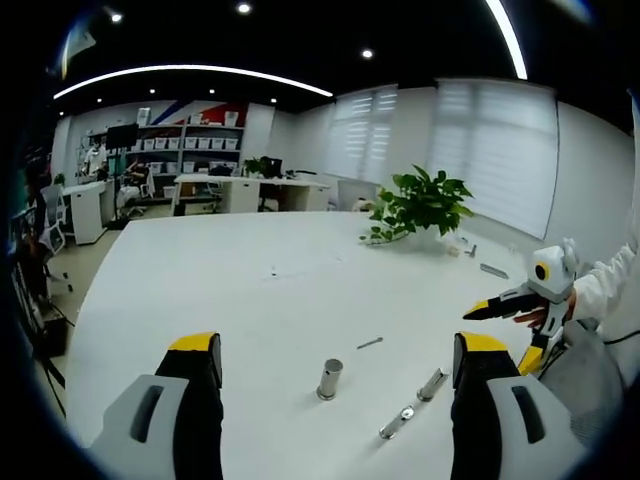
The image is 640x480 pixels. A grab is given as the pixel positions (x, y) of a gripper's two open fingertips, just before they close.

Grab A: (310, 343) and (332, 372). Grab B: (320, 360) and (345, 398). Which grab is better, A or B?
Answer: B

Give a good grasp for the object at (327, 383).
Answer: [[312, 374], [346, 383]]

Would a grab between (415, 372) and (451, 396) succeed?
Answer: Yes

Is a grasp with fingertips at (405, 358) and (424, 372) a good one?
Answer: No

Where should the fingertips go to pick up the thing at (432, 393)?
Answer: [[417, 373], [450, 396]]

